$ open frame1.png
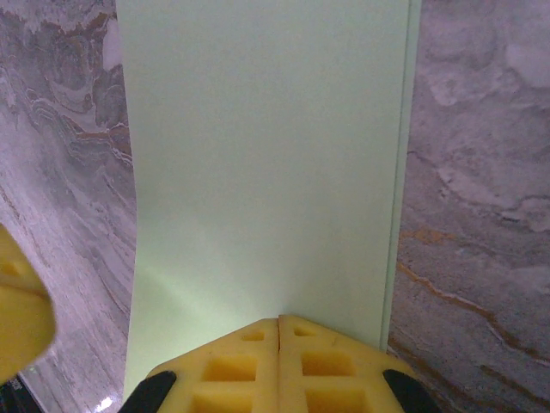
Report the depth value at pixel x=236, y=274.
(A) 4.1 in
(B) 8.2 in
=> A
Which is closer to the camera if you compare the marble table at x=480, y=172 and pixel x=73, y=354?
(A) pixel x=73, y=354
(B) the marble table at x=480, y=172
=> B
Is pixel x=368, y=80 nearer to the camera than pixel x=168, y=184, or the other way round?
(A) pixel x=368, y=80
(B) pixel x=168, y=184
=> A
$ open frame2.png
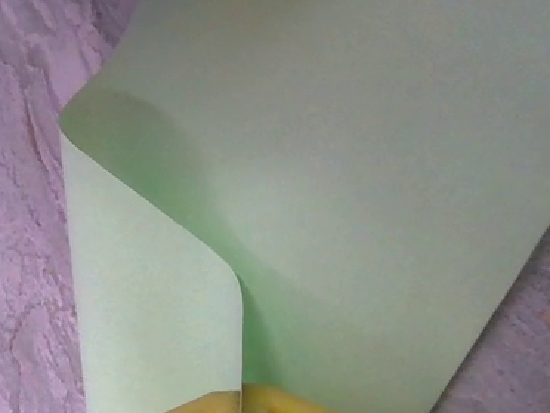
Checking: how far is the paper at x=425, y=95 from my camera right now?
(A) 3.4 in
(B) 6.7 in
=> A
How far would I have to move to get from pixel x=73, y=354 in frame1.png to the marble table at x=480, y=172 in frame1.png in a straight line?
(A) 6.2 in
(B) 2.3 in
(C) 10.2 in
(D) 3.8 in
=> C
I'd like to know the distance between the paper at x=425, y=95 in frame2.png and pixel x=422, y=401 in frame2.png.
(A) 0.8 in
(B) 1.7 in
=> B
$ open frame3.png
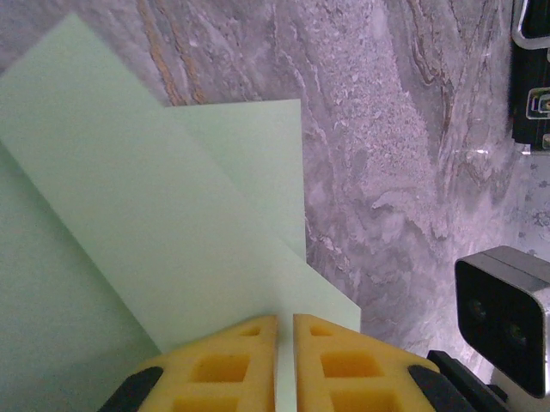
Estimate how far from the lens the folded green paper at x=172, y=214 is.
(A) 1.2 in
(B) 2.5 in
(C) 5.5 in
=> B
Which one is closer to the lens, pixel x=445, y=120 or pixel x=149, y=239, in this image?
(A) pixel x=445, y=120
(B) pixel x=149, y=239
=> B
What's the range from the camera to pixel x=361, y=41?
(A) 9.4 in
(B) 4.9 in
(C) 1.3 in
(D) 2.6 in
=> B
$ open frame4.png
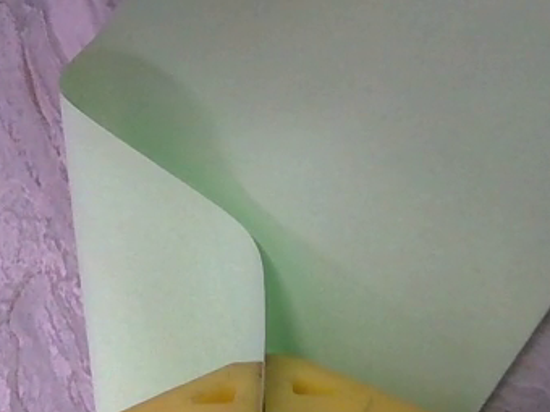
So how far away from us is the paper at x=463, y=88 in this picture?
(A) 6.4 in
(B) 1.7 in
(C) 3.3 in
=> C
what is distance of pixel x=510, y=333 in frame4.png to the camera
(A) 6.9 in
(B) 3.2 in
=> B
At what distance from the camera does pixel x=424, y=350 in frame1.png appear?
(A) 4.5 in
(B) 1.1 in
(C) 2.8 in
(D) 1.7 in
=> C
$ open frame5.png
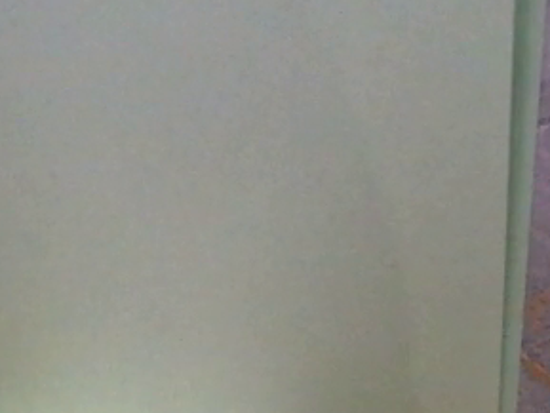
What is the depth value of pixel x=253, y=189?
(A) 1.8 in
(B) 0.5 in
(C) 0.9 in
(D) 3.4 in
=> D
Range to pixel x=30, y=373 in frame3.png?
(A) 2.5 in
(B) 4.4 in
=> A
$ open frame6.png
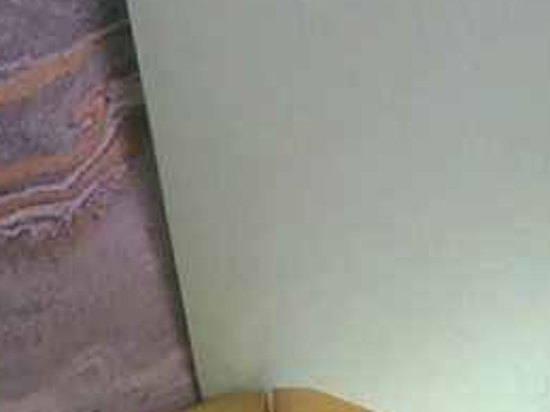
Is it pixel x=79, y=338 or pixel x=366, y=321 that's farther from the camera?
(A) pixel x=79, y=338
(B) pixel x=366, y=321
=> B
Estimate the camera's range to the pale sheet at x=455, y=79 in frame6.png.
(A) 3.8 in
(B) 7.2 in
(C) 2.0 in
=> A
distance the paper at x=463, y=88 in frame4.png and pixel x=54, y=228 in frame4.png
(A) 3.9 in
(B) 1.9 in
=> A
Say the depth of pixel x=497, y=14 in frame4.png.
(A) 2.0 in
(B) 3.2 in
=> B
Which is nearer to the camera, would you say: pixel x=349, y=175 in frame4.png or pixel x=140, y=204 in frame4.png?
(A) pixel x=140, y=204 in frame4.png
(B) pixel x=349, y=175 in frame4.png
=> B
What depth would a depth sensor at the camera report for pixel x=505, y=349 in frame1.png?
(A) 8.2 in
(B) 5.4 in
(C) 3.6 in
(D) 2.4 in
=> D
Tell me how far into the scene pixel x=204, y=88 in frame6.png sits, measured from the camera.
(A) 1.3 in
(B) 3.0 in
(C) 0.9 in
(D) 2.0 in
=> B
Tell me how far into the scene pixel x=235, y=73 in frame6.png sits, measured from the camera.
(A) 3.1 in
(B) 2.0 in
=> A
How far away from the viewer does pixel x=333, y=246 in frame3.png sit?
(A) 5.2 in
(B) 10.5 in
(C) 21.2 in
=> A
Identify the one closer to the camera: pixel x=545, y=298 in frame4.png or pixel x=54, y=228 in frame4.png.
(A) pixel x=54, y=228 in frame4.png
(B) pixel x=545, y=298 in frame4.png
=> B
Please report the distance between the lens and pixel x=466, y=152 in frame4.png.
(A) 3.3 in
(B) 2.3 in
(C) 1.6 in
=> A
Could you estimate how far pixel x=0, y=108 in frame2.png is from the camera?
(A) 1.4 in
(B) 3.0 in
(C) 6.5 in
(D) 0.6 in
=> C
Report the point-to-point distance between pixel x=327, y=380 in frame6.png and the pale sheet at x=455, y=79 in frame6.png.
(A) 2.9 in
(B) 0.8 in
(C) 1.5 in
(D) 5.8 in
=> C
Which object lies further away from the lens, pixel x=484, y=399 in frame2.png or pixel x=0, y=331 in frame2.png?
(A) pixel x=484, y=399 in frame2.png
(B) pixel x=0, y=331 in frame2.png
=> B
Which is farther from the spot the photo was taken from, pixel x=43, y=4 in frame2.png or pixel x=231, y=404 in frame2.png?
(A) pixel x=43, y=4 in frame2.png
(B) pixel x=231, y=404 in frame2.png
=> A
